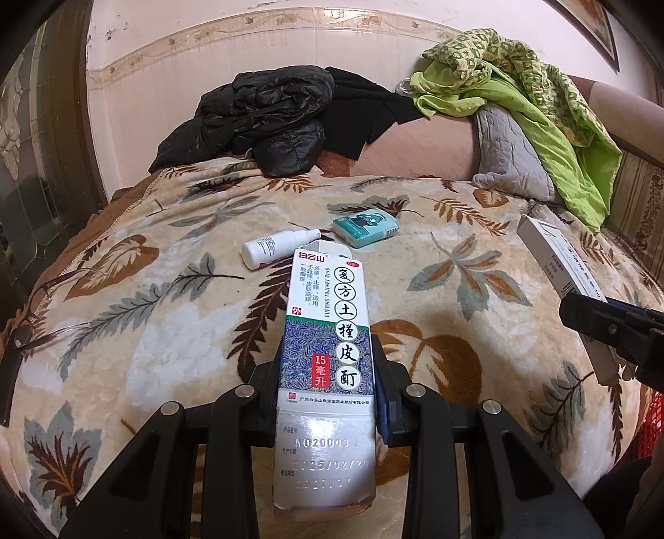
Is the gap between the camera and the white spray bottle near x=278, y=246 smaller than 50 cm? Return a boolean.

True

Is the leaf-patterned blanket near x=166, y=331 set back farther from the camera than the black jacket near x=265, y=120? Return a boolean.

False

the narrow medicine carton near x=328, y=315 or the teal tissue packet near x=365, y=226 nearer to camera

The closer one is the narrow medicine carton.

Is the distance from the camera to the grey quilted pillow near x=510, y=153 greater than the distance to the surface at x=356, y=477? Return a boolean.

True

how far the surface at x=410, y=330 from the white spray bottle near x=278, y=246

They're about 15.7 cm apart.

